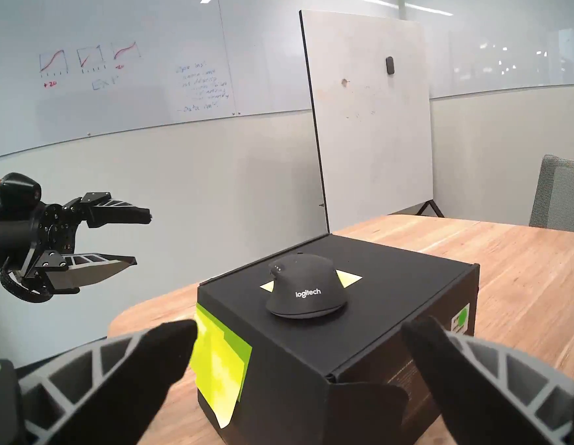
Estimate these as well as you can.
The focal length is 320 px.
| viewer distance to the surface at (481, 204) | 256 cm. |
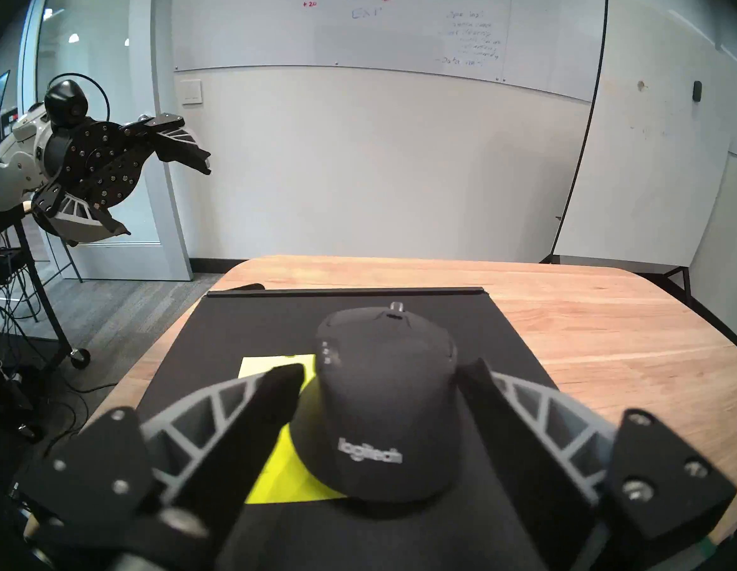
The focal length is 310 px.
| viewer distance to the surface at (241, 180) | 175 cm. |
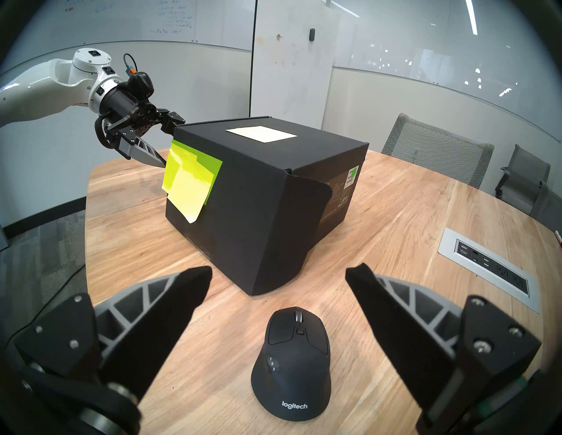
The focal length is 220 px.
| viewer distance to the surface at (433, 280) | 30 cm. |
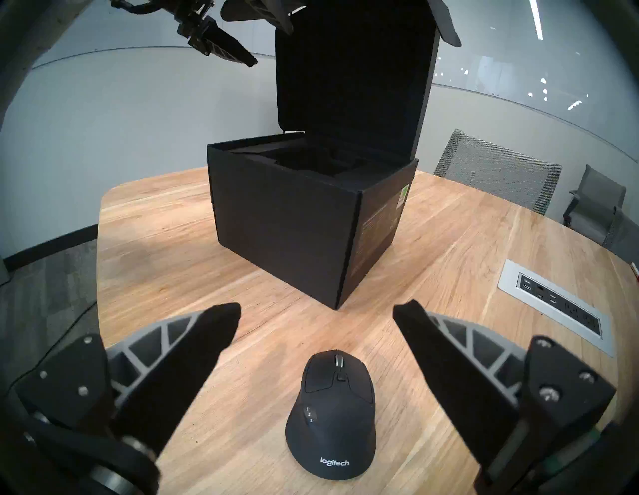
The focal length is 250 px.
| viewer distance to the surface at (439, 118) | 230 cm. |
